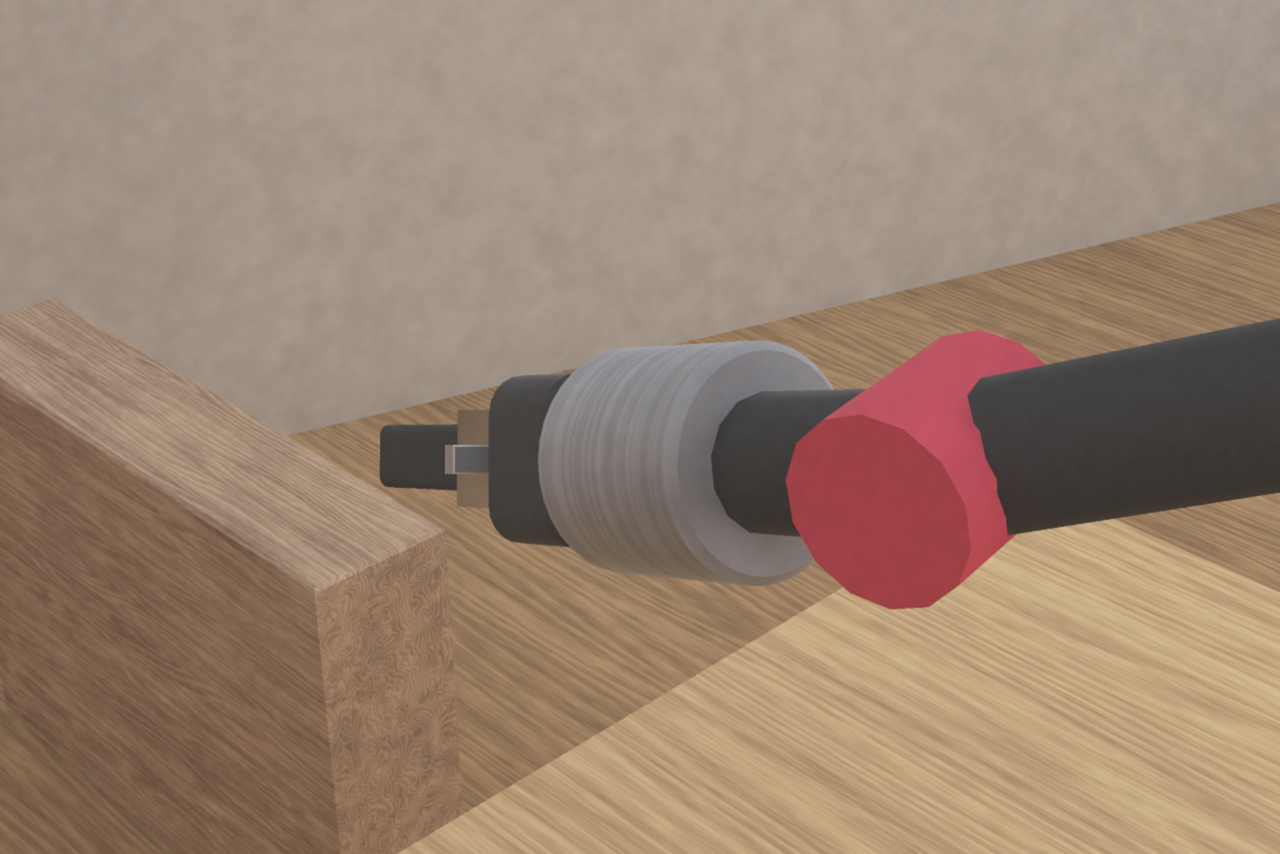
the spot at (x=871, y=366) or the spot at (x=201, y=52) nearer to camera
spot at (x=201, y=52)
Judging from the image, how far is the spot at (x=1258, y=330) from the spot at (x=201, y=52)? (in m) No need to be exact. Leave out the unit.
2.4
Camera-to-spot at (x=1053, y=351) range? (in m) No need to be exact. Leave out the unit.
3.3
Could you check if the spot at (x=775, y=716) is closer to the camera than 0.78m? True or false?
false
